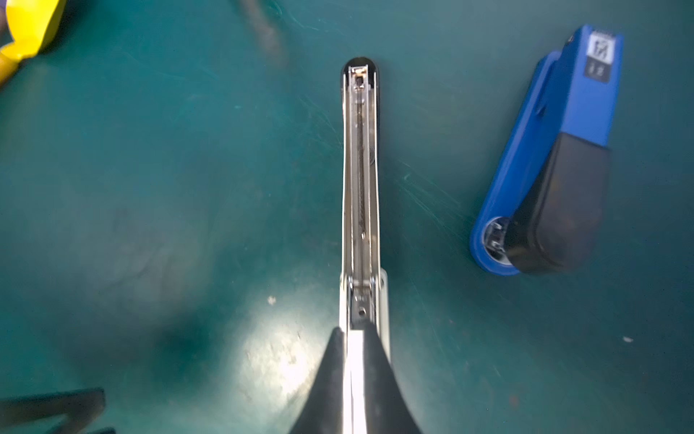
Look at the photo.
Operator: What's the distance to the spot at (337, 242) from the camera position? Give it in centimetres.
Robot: roughly 17.7 centimetres
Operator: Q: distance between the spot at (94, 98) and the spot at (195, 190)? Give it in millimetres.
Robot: roughly 141 millimetres
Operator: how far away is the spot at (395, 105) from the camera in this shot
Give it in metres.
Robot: roughly 0.187 metres
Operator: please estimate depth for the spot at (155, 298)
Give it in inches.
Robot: roughly 7.4 inches
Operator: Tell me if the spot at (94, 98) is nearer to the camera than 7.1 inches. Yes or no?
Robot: no
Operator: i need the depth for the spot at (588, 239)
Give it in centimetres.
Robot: roughly 10.7 centimetres
